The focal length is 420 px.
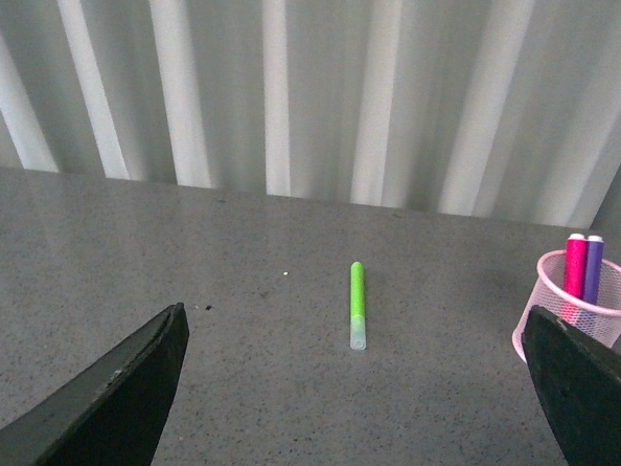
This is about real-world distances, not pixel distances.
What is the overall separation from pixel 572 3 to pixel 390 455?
0.57 meters

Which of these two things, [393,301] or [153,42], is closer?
[393,301]

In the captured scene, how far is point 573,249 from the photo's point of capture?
37.9 centimetres

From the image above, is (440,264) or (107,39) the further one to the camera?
(107,39)

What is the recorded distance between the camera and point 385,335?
1.440 feet

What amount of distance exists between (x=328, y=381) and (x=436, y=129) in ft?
1.43

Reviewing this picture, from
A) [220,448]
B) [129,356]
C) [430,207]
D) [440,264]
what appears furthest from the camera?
[430,207]

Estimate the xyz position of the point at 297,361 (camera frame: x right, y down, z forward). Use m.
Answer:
(-0.013, 0.125, 0.404)

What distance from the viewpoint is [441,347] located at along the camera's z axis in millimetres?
428

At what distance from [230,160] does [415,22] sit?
36.2 centimetres

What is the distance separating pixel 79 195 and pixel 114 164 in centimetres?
7.6

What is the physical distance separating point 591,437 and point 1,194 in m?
0.83

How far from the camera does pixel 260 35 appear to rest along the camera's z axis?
1.912 feet

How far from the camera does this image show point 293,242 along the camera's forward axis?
0.58 meters

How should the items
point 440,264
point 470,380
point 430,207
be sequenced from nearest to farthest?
1. point 470,380
2. point 440,264
3. point 430,207

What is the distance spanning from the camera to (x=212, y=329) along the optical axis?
436 mm

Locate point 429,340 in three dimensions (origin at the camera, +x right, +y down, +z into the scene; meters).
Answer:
(0.124, 0.113, 0.434)

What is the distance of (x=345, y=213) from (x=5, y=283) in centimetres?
45.9

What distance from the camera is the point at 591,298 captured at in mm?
378

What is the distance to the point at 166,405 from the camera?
0.293ft

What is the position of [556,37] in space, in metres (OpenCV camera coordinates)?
(0.326, -0.259, 0.545)

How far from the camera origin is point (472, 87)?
58.2 centimetres

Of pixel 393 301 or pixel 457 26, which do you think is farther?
pixel 457 26
